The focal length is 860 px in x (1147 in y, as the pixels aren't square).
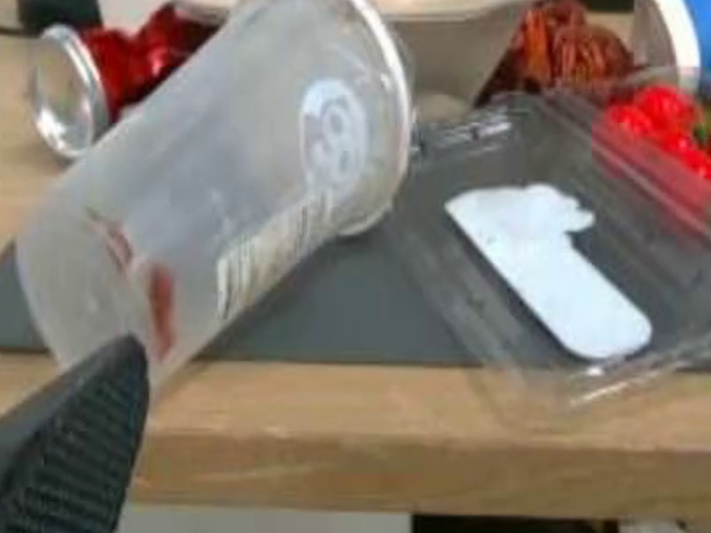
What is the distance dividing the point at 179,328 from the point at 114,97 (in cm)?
18.9

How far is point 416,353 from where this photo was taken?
0.287 metres

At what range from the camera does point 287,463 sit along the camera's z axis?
0.844 ft

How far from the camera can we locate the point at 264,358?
0.286 metres

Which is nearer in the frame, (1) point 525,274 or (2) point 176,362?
(2) point 176,362

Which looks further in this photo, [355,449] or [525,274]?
[525,274]

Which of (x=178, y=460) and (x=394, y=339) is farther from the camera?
(x=394, y=339)

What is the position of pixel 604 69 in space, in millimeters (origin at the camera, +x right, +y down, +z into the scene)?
(146, -86, 485)

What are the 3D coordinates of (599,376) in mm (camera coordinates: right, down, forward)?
(77, 26, 261)

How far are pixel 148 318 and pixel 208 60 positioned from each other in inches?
3.28

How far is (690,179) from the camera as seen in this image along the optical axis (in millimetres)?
338

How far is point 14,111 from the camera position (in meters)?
0.516

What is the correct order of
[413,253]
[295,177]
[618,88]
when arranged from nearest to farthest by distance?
[295,177], [413,253], [618,88]

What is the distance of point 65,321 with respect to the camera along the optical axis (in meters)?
0.261

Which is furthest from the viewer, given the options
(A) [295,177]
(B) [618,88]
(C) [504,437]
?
(B) [618,88]

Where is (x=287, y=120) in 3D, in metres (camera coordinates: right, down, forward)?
(-0.022, -0.036, 0.289)

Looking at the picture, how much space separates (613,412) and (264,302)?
12.8cm

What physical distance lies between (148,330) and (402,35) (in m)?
0.199

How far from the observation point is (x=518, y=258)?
1.084ft

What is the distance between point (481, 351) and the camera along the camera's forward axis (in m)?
0.280

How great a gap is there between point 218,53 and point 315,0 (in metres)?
0.042

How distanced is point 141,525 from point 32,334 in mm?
819

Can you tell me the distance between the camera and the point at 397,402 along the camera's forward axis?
26.6 cm
